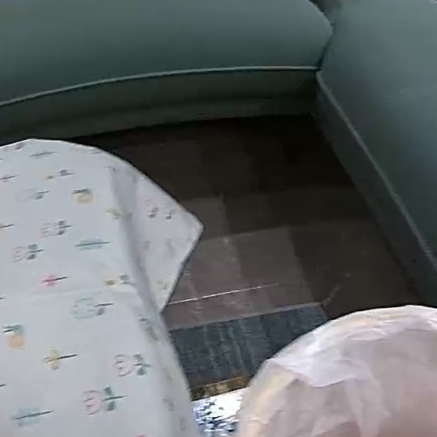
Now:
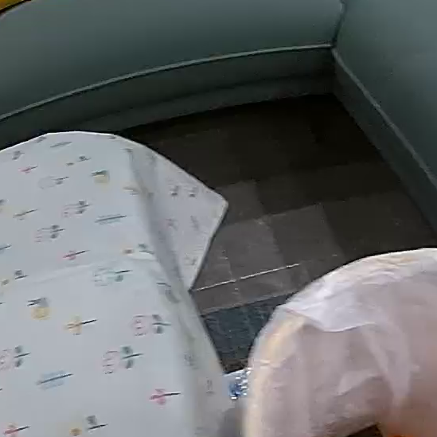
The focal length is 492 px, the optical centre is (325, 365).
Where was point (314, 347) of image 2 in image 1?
[298, 400]
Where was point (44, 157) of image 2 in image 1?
[23, 166]
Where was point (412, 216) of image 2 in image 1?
[377, 245]
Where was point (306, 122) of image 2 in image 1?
[278, 141]
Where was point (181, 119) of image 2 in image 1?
[157, 128]
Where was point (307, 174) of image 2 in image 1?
[276, 195]
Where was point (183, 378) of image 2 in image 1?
[164, 424]
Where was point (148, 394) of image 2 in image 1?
out of view
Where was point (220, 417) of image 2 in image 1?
out of view
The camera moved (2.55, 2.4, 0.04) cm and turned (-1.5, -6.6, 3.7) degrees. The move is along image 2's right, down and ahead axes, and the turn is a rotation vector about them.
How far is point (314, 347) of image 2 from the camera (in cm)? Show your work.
In image 1: (298, 400)
Lens distortion: small
With the camera's turn undone = (298, 400) rotated by (1.5, 6.6, -3.7) degrees = (357, 387)
Disparity in x = 357 - 314 = 43 px
Pixels from centre = 357 - 325 = 32 px
Depth = (focal length · move right - pixels from centre · move ahead) / disparity = (492 · 2.55 - 32 · 0.04) / 43 = (1254.6 - 1.28) / 43 = 1253.32 / 43 = 29.1 cm
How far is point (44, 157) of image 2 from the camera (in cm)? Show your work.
In image 1: (23, 166)
Lens distortion: too large to triangulate
Depth ≈ 36.3 cm
